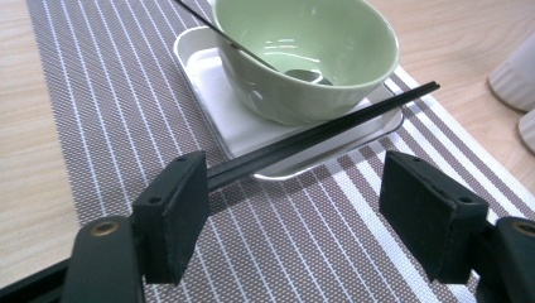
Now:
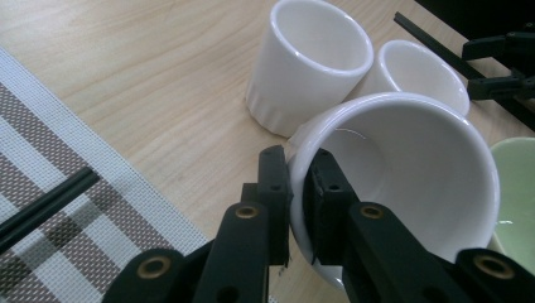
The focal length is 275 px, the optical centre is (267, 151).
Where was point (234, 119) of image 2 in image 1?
[480, 91]
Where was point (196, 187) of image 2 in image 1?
[465, 117]
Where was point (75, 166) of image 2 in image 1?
[404, 87]
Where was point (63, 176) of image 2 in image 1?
[400, 90]
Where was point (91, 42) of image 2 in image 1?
[396, 35]
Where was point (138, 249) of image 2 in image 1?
[442, 132]
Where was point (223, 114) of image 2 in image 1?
[474, 87]
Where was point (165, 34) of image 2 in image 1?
[432, 39]
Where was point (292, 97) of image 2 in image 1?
out of view
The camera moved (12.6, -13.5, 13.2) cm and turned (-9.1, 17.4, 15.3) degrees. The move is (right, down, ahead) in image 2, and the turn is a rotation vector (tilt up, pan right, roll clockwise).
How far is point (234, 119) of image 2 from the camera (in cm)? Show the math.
In image 1: (480, 91)
Lens distortion: small
Corrected for the turn = (480, 91) rotated by (9.1, -17.4, -15.3) degrees = (353, 17)
Parallax in x = 353 − 234 = 119 px
Pixels from centre = 353 − 267 = 86 px
Depth = (focal length × move right − pixels from centre × move ahead) / parallax = (275 × 12.6 − 86 × 13.2) / 119 = (3465 − 1135.2) / 119 = 2329.8 / 119 = 19.6 cm
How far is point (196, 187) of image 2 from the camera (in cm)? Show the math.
In image 1: (465, 117)
Lens distortion: small
Corrected for the turn = (465, 117) rotated by (9.1, -17.4, -15.3) degrees = (345, 44)
Parallax in x = 345 − 196 = 149 px
Pixels from centre = 345 − 267 = 78 px
Depth = (focal length × move right − pixels from centre × move ahead) / parallax = (275 × 12.6 − 78 × 13.2) / 149 = (3465 − 1029.6) / 149 = 2435.4 / 149 = 16.3 cm
